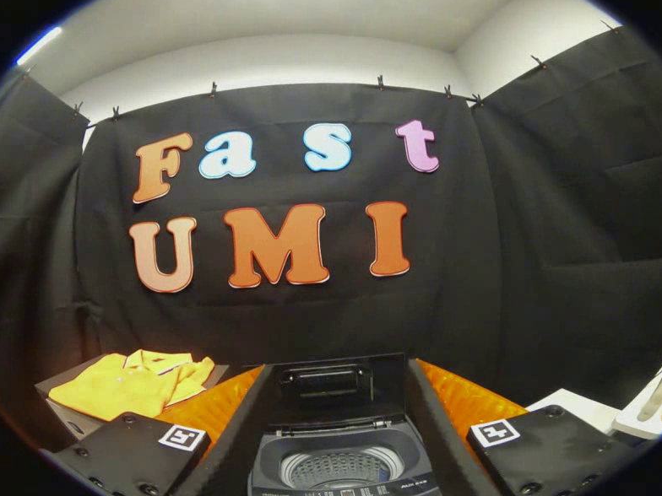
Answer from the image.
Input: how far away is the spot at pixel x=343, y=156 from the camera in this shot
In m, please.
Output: Looks like 1.032 m.
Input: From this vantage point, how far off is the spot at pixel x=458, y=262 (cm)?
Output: The camera is 103.6 cm from the spot at pixel x=458, y=262.
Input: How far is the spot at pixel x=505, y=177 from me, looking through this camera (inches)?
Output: 38.6 in from the camera.
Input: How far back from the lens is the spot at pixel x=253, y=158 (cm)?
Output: Roughly 99.4 cm.
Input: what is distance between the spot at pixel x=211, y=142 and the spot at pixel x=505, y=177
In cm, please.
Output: Roughly 127.4 cm in a straight line.
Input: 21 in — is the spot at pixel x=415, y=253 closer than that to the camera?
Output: No.
